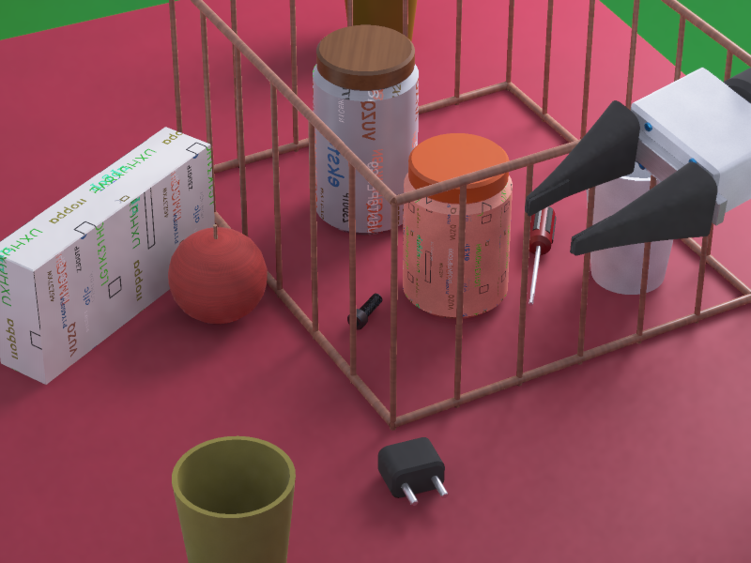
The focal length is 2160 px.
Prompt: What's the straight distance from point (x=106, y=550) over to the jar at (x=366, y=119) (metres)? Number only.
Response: 0.36

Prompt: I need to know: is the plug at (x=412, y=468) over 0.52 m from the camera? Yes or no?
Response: Yes

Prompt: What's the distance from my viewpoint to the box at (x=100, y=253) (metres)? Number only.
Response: 1.37

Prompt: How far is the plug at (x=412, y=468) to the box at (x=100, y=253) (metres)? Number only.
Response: 0.25

